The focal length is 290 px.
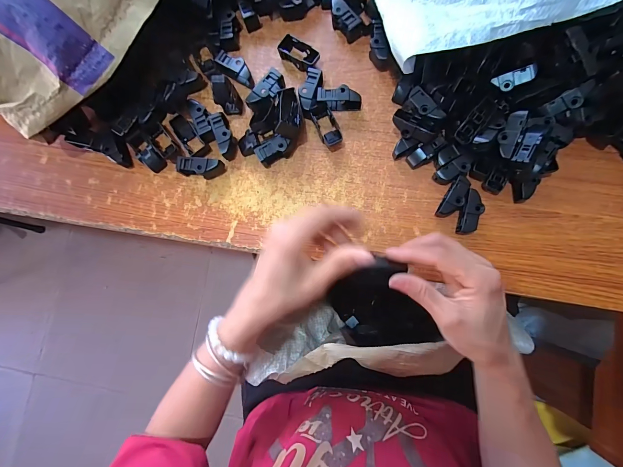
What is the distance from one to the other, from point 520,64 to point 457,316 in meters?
0.255

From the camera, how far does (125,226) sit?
348mm

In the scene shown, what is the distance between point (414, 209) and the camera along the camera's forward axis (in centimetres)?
32.5

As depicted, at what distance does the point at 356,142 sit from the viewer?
339 mm

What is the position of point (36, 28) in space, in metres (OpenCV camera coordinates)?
(-0.241, -0.179, 0.257)

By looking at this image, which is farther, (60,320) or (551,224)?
(60,320)

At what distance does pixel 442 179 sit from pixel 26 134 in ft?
1.433

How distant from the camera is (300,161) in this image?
0.342m

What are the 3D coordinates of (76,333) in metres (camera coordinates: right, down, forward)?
(-0.833, 0.354, 1.042)

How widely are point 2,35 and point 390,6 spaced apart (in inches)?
13.89

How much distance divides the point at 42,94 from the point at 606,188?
57.7 centimetres

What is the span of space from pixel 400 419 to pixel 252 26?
0.487 m

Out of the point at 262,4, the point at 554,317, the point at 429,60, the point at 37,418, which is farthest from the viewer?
the point at 37,418

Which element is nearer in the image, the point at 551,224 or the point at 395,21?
the point at 395,21

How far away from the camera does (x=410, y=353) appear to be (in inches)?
13.65

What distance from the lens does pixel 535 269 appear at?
30.5 cm

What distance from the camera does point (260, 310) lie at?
0.248 meters

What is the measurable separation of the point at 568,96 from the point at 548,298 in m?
0.198

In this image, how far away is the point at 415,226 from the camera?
0.321m

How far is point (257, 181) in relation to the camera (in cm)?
34.4

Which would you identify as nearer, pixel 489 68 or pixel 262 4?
pixel 489 68

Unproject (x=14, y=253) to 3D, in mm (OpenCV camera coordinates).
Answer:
(-992, 67, 978)

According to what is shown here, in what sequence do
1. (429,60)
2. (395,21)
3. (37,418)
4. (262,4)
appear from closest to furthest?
(395,21)
(429,60)
(262,4)
(37,418)
